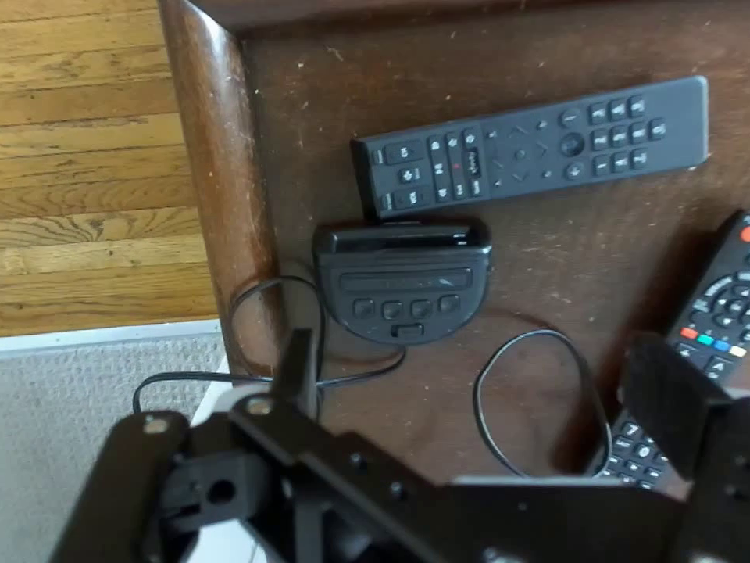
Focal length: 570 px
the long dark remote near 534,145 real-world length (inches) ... 7.1
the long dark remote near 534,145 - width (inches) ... 1.7
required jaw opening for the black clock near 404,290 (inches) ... 3.5
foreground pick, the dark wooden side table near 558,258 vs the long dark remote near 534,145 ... long dark remote
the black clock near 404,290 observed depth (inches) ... 12.1
